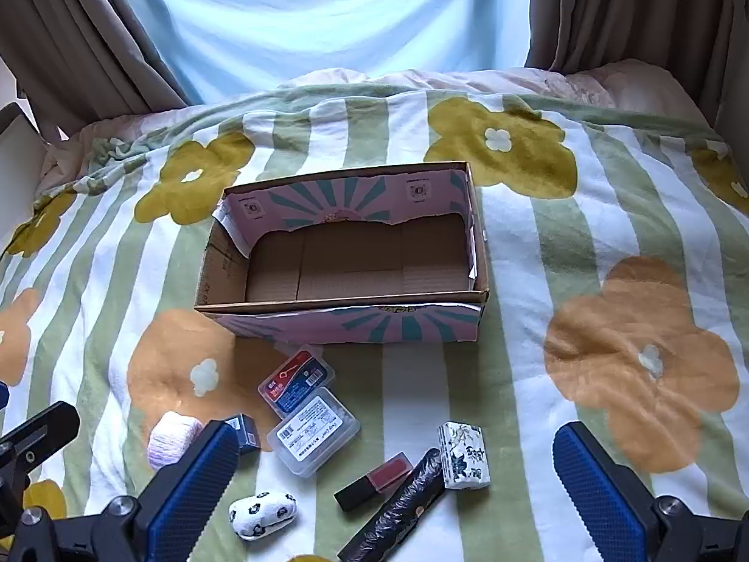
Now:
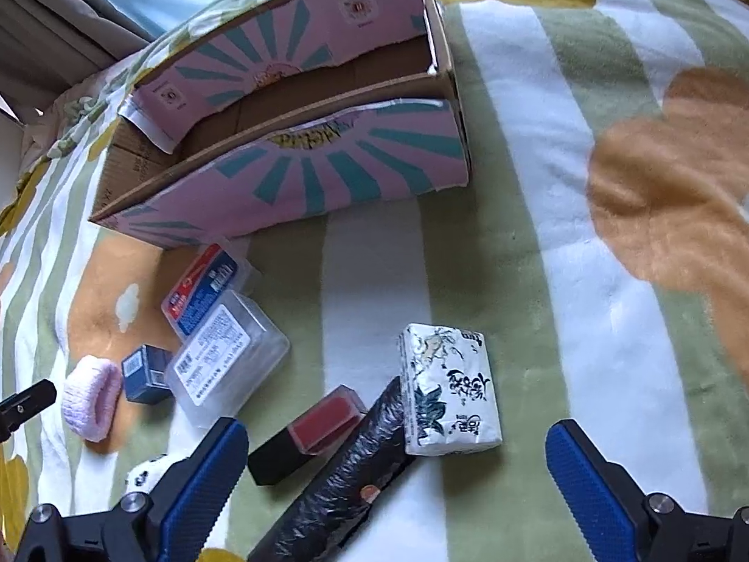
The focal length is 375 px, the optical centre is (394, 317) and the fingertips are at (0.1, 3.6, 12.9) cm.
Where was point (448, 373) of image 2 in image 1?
[466, 447]
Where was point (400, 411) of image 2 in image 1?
[437, 466]
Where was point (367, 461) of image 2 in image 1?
[419, 493]
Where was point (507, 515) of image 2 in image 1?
[493, 522]
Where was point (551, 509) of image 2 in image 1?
[517, 519]
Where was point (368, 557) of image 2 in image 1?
[415, 549]
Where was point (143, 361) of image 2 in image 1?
[241, 426]
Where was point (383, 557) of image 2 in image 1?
[425, 548]
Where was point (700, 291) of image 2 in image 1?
[603, 407]
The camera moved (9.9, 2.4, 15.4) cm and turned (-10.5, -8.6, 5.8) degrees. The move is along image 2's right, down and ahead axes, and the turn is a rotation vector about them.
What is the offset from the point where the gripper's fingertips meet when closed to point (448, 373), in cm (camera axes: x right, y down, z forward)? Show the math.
Same point in image 1: (466, 447)
Lens distortion: too large to triangulate
Estimated depth ≈ 17.4 cm
Right of the camera = (x − centre x) × depth / focal length = (448 − 394) × 17.4 / 375 = 2.5 cm
Down from the camera = (y − centre y) × depth / focal length = (373 − 317) × 17.4 / 375 = 2.6 cm
From the fingertips = (right, down, depth) − fingertips = (2.5, 2.6, 17.4) − (0.1, 3.6, 12.9) = (2.4, -1.0, 4.5) cm
Is that point where the fingertips would close? no
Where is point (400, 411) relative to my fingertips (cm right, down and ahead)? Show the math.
Same point in image 1: (437, 466)
Lens distortion: small
Corrected for the turn = (437, 466) rotated by (10.5, 8.6, -5.8) degrees = (503, 387)
Shift in x = 503 − 400 = 103 px
Pixels from centre = 503 − 394 = 109 px
Depth = (focal length × move right − pixels from centre × move ahead) / shift = (375 × 9.9 − 109 × 15.4) / 103 = (3712.5 − 1678.6) / 103 = 2033.9 / 103 = 19.7 cm
Right of the camera = (x − centre x) × depth / focal length = (400 − 394) × 19.7 / 375 = 0.3 cm
Down from the camera = (y − centre y) × depth / focal length = (411 − 317) × 19.7 / 375 = 4.9 cm
From the fingertips = (right, down, depth) − fingertips = (0.3, 4.9, 19.7) − (0.1, 3.6, 12.9) = (0.2, 1.3, 6.8) cm
Is that point where the fingertips would close? no
